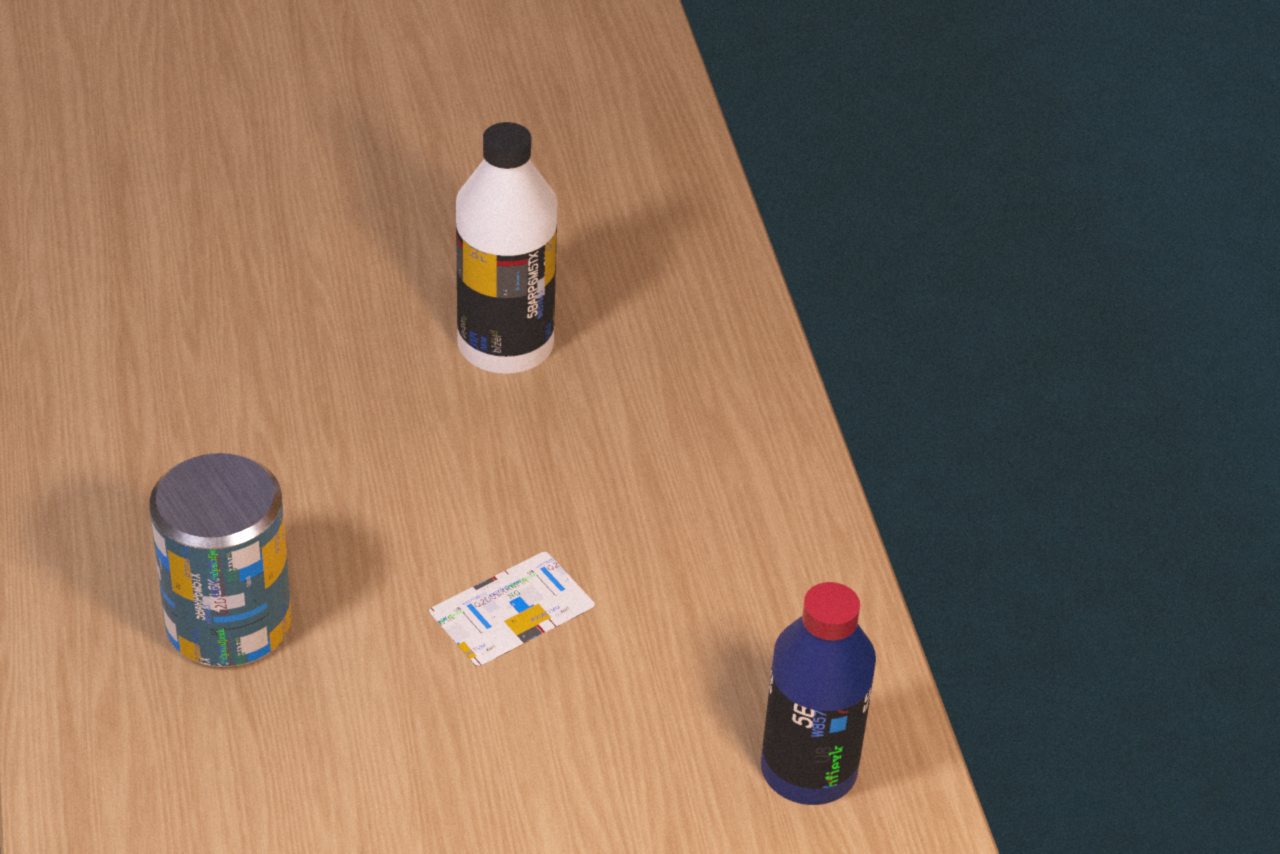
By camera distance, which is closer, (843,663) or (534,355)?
(843,663)

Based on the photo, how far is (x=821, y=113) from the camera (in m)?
3.295

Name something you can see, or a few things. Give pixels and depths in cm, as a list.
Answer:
- bottle (506, 256): 163.1 cm

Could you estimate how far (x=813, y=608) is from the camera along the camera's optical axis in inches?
54.33

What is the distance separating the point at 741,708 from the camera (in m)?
1.509

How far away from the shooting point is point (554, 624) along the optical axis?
1548 millimetres

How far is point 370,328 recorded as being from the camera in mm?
1728

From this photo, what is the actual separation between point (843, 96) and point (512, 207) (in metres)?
1.764

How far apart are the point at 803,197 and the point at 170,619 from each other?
1780 mm

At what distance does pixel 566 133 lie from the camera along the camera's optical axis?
188.5cm

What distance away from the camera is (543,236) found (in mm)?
1634

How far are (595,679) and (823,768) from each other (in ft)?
0.516

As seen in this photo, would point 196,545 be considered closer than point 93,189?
Yes

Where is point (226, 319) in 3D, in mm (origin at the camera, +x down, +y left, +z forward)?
(-71, 275, 1728)

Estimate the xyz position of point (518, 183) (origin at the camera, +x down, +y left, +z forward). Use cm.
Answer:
(-15.1, 7.5, 161.2)

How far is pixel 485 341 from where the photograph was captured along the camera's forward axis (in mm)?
1686

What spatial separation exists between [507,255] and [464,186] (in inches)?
2.05

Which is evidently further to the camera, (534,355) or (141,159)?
(141,159)
